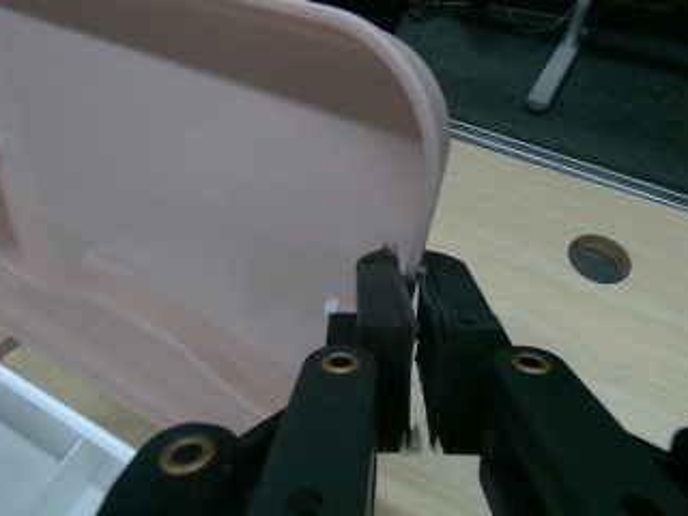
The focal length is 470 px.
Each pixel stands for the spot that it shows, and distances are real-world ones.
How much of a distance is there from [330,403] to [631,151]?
1537mm

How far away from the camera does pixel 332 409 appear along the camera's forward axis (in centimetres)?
6.3

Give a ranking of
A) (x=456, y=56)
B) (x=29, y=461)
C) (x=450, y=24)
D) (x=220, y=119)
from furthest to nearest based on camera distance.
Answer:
1. (x=450, y=24)
2. (x=456, y=56)
3. (x=29, y=461)
4. (x=220, y=119)

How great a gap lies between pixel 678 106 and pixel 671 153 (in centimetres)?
23.7

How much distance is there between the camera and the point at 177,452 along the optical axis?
0.201ft

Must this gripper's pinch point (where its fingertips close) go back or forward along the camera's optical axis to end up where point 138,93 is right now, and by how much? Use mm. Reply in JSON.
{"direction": "forward", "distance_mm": 72}

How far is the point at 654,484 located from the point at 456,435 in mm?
35

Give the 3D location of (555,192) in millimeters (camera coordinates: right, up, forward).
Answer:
(191, 59, 412)

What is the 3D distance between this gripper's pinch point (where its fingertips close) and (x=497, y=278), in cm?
27.5

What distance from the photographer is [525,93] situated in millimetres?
1478

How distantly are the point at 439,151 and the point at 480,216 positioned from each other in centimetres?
32.4

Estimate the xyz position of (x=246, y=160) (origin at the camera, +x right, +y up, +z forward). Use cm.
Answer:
(-3.5, 3.6, 17.2)

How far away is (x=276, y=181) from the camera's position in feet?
0.55

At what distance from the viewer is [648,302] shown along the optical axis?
344 millimetres

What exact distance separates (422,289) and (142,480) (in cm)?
6.1

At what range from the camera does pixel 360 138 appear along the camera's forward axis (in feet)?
0.45

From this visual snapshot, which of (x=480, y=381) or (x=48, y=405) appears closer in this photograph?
(x=480, y=381)

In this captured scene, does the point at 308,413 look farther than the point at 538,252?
No

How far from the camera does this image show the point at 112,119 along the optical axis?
0.19 meters

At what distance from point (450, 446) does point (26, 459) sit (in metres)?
0.22

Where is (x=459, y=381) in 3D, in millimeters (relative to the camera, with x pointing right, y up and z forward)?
(19, -21, 78)

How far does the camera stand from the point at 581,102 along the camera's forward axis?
4.737 feet

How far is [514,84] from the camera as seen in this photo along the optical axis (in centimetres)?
150.3

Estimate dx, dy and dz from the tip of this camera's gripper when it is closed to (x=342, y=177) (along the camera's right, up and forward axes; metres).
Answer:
(-0.014, 0.032, 0.039)

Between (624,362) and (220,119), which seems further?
(624,362)

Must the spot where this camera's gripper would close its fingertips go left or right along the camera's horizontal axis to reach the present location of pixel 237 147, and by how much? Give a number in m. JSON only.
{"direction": "left", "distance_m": 0.052}

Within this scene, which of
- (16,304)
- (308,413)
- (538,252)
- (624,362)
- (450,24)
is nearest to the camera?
(308,413)
